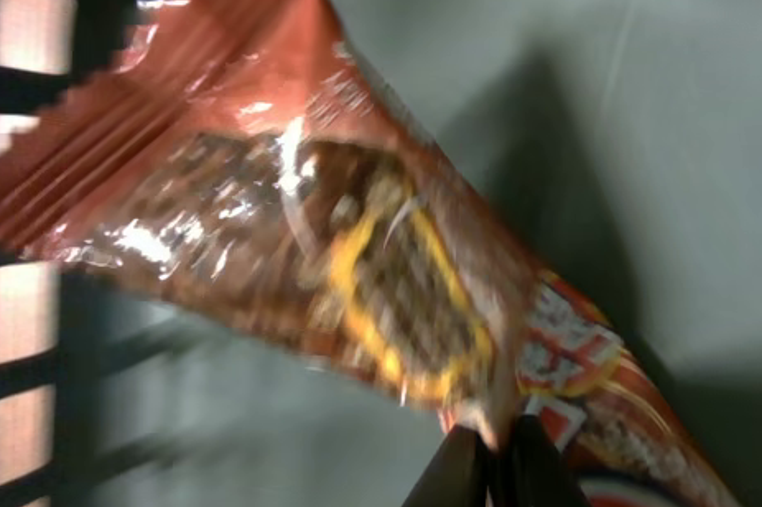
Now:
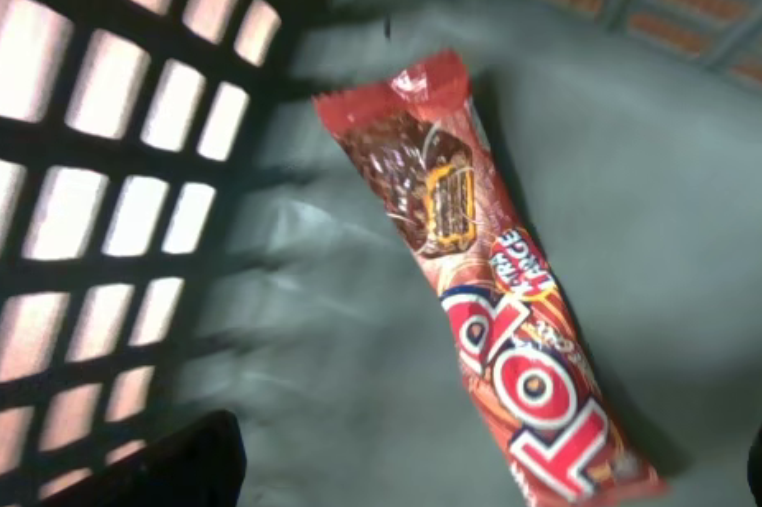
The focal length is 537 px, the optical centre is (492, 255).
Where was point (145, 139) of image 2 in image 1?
out of view
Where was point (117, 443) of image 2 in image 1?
out of view
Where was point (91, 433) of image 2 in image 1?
out of view
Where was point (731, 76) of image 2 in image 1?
out of view
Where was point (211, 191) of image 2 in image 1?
[45, 266]
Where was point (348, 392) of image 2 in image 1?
out of view
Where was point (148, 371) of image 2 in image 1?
[37, 505]
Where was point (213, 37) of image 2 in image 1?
out of view
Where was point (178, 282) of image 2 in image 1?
[39, 392]
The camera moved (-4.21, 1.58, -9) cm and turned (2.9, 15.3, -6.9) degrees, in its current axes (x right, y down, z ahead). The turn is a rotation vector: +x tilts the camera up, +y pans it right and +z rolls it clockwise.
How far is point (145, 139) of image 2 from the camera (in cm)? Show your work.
Same point in image 1: out of view, so can't triangulate
Depth ≈ 15.3 cm
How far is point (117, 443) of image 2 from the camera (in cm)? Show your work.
Same point in image 1: out of view, so can't triangulate
Depth ≈ 19.0 cm
